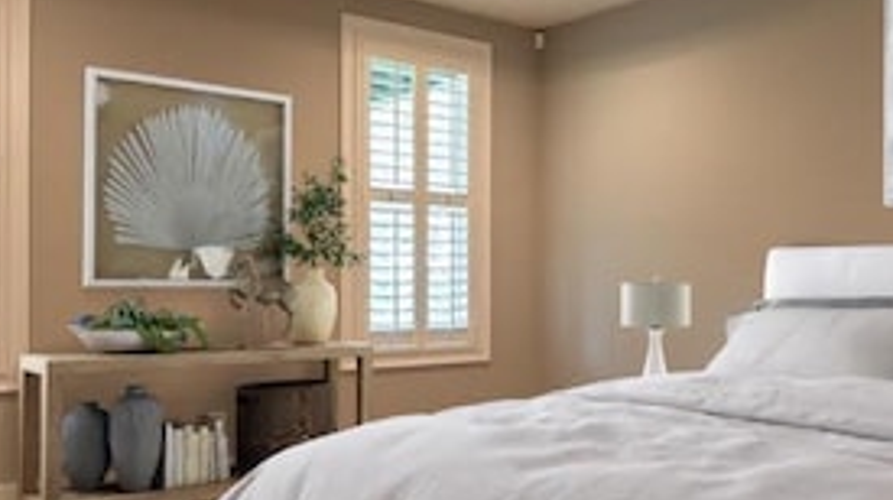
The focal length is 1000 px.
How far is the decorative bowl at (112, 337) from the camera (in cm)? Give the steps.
Endpoints: (73, 335), (146, 344)
Real span ~ 29.6 cm
Span in pixels = sqrt((146 - 73)**2 + (344 - 335)**2) = 74 px
Distance from the camera = focal length * real span / span in pixels = 1000 * 29.6 / 74 = 400.0 cm
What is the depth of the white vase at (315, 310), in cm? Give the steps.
Endpoints: (313, 267), (313, 344)
Real span ~ 36.0 cm
Span in pixels = 344 - 267 = 77 px
Distance from the camera = focal length * real span / span in pixels = 1000 * 36.0 / 77 = 467.5 cm
